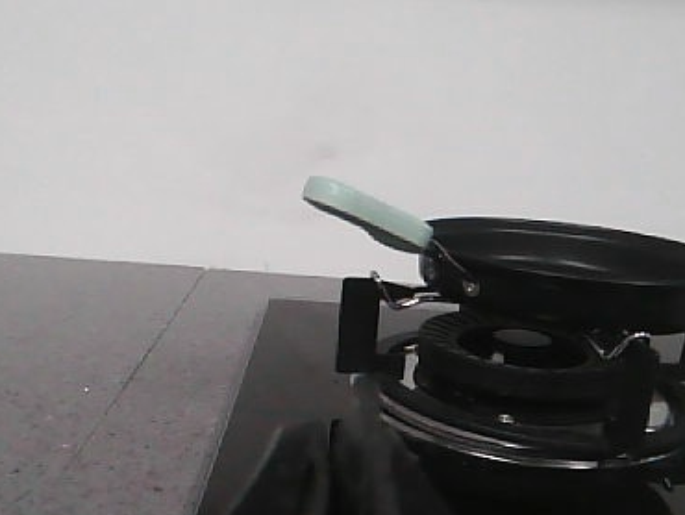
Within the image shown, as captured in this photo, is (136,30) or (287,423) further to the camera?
(136,30)

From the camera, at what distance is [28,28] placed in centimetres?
71.0

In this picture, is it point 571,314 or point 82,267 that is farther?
point 82,267

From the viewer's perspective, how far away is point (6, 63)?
717 millimetres

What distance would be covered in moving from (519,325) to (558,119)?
0.341 m

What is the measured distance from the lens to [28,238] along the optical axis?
0.753 m

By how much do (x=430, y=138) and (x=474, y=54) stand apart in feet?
0.237

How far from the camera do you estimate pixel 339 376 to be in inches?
20.14

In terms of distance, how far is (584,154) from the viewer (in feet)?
2.406

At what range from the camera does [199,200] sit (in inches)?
29.34

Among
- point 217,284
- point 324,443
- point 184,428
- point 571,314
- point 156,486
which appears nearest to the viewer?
point 324,443

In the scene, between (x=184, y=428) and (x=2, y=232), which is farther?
(x=2, y=232)

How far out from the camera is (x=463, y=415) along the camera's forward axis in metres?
0.420

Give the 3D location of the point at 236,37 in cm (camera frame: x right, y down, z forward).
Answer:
(-8.3, -17.0, 71.2)

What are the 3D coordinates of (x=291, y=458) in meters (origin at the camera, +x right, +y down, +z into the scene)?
(-0.006, 0.025, 0.110)

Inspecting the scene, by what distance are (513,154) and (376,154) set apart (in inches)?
4.34

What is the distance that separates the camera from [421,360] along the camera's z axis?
46.8 centimetres

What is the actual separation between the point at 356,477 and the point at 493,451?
0.305 m

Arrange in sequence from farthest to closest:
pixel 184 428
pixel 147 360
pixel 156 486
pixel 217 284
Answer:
1. pixel 217 284
2. pixel 147 360
3. pixel 184 428
4. pixel 156 486

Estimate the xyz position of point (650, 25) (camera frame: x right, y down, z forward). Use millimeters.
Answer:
(237, -179, 708)

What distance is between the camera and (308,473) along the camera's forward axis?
0.107 metres

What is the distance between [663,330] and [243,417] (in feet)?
0.665

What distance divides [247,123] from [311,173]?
6.5 cm
